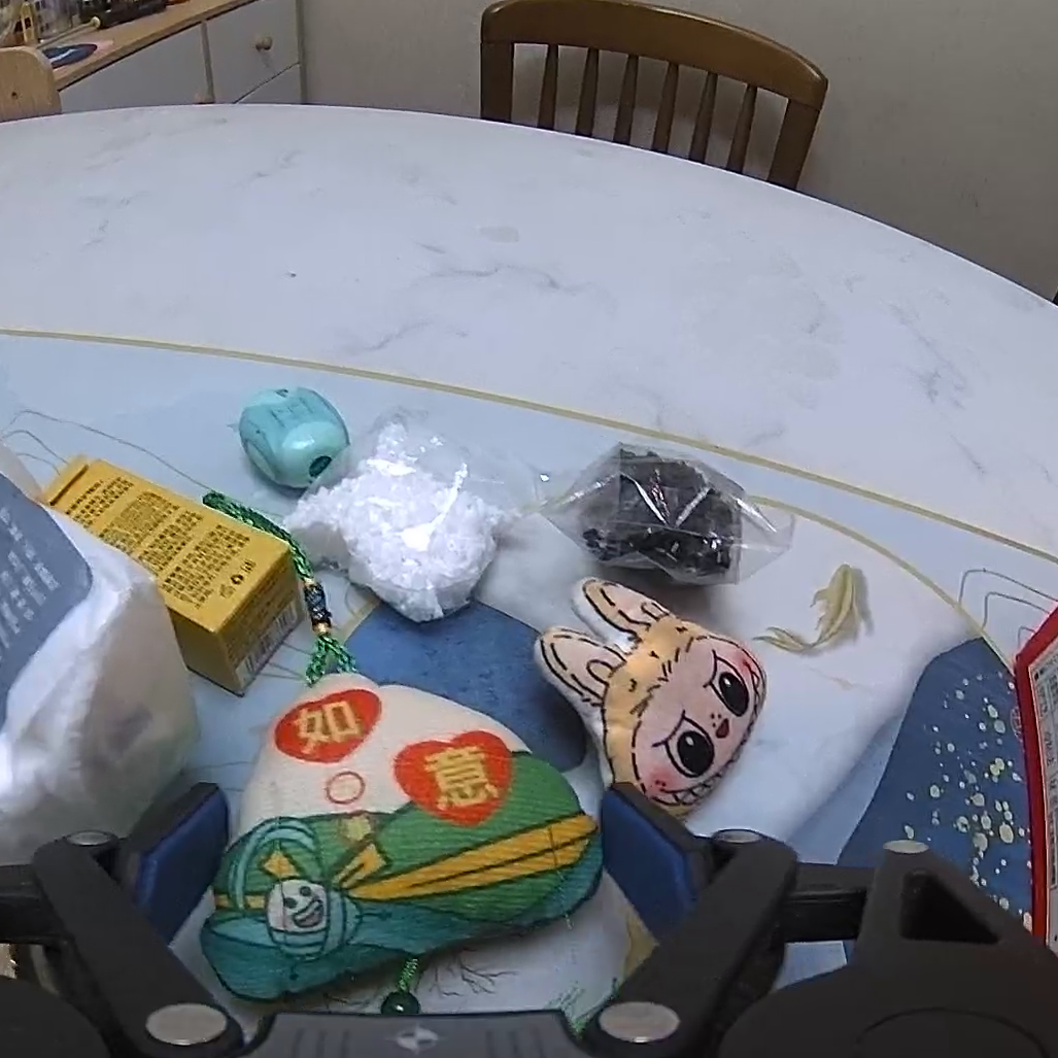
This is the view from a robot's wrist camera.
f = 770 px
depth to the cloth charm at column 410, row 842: 12 cm
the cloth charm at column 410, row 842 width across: 6 cm
